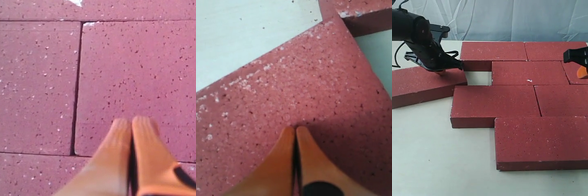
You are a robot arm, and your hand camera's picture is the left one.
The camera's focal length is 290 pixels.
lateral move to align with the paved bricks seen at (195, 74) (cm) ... right: 5.3
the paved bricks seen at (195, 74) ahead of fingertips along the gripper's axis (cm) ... 12.7
